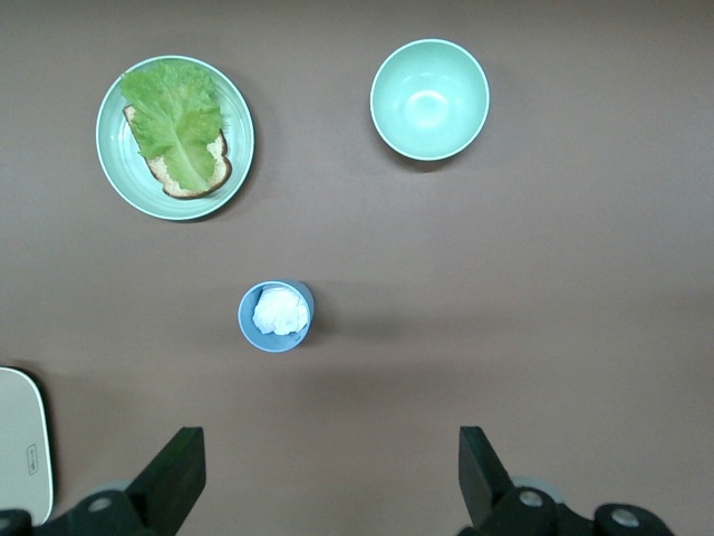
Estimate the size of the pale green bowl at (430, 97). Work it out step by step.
True span ≈ 13.5 cm
Opposite edges: (430, 39), (430, 160)
Span in the image = 160 − 39 = 121 px
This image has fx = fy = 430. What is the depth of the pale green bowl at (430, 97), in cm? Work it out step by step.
Distance from the camera = focal length × true span ÷ span in the image = 430 × 13.5 ÷ 121 = 48.0 cm
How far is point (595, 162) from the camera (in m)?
0.535
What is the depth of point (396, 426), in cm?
57.8
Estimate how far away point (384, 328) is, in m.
0.566
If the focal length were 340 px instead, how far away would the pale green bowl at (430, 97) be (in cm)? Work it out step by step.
Distance from the camera = focal length × true span ÷ span in the image = 340 × 13.5 ÷ 121 = 37.9 cm
